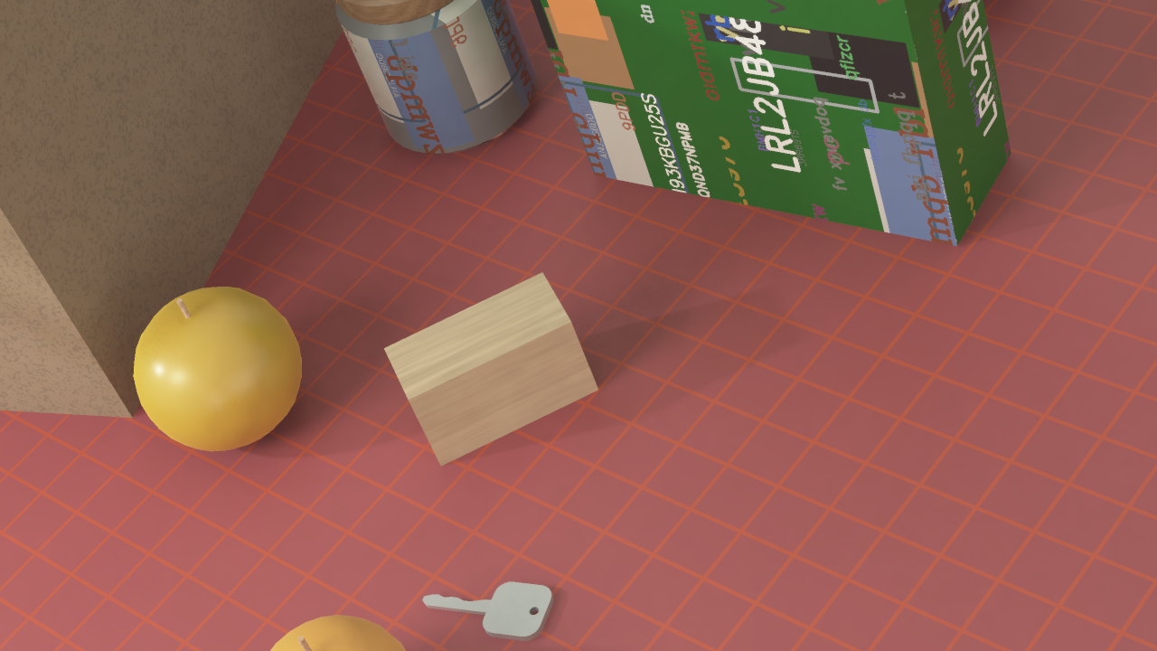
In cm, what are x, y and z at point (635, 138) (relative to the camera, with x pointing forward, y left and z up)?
(102.2, -2.7, 8.7)

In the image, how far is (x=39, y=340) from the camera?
100.6cm

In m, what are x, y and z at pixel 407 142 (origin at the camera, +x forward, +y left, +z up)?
(1.102, 0.086, 0.092)

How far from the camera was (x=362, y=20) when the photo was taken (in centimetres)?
104.9

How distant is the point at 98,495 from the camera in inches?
39.47

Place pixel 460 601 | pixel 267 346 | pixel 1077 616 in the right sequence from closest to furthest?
pixel 1077 616 < pixel 460 601 < pixel 267 346

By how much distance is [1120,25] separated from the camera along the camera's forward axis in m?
1.032

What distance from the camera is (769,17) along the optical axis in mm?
913

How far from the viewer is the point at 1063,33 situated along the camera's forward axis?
3.408ft

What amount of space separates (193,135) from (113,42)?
0.256 feet

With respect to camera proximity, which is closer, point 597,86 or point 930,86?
point 930,86

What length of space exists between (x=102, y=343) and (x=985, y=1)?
45.5cm

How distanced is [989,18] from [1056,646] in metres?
0.371

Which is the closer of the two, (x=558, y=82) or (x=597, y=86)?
(x=597, y=86)

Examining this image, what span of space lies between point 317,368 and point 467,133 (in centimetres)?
14.9

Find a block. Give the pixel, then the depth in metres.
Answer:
(492, 368), 0.931 metres

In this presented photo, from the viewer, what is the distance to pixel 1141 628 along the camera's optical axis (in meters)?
0.801

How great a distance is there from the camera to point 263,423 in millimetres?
970
